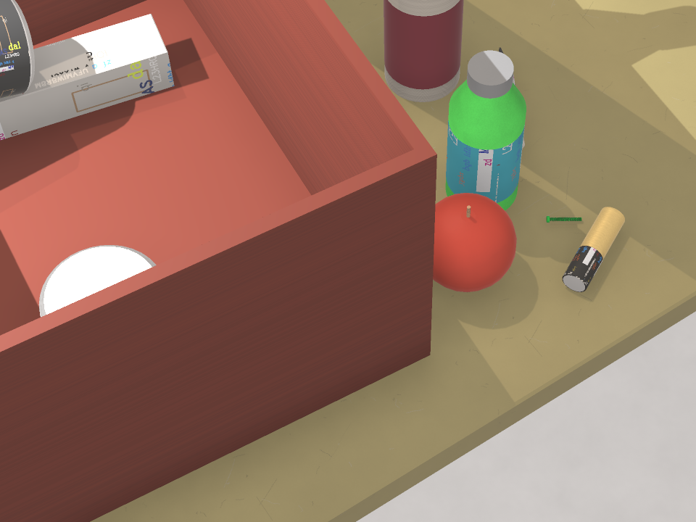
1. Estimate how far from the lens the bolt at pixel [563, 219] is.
That's 1.050 meters.
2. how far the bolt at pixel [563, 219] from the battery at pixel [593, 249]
I'd say 0.043 meters.
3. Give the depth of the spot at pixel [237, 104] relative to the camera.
I'd estimate 1.117 meters.
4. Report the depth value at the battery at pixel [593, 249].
It's about 1.016 meters away.
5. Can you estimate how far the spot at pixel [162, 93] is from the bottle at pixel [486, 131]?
Somewhere around 0.278 meters.
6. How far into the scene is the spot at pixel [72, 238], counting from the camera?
Somewhere near 1.053 meters.
